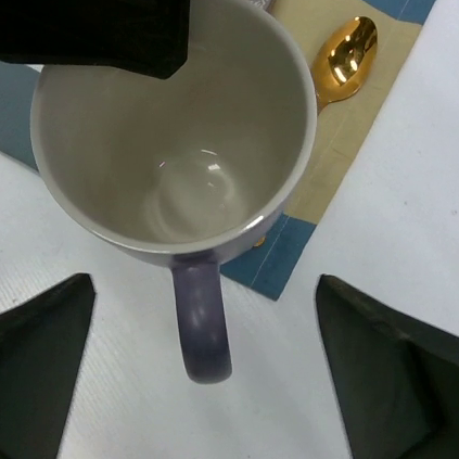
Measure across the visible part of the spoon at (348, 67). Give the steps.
True span ≈ 4.2 cm
Edge pixels: (318, 52), (366, 77)
Span in the image = √((366 − 318)² + (77 − 52)²) = 54 px
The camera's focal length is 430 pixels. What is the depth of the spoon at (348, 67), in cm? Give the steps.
Distance = focal length × true span ÷ span in the image = 430 × 4.2 ÷ 54 = 33.4 cm
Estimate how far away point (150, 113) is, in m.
0.169
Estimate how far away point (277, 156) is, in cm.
15.3
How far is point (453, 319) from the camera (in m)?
0.312
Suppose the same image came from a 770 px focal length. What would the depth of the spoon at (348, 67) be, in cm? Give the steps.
Distance = focal length × true span ÷ span in the image = 770 × 4.2 ÷ 54 = 59.9 cm
